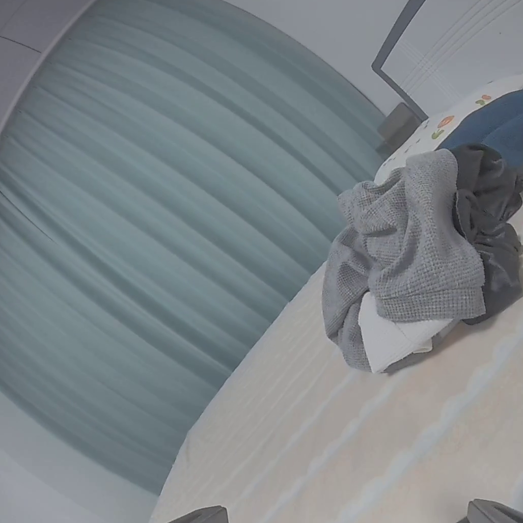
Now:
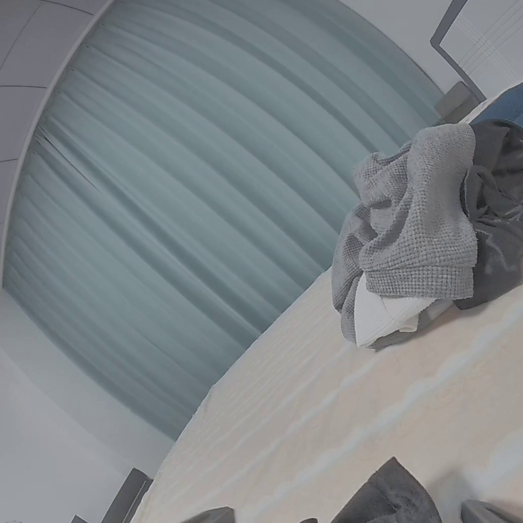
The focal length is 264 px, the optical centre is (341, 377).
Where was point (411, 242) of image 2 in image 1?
[430, 268]
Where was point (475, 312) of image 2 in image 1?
[486, 327]
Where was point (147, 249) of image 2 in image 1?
[104, 296]
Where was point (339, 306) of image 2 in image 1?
[333, 335]
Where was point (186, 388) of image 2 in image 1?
[159, 437]
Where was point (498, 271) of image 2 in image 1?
[503, 287]
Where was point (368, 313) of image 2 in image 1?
[383, 339]
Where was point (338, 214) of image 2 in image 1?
[299, 246]
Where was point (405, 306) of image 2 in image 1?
[424, 329]
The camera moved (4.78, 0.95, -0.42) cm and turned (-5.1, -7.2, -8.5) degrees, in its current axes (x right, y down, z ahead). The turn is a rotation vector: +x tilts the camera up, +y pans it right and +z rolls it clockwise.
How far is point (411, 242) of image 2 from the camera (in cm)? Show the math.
Match in image 1: (430, 268)
Lens distortion: too large to triangulate
Depth by eye ≈ 15.9 cm
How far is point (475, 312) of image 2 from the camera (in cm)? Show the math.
Match in image 1: (486, 327)
Lens distortion: too large to triangulate
Depth by eye ≈ 17.9 cm
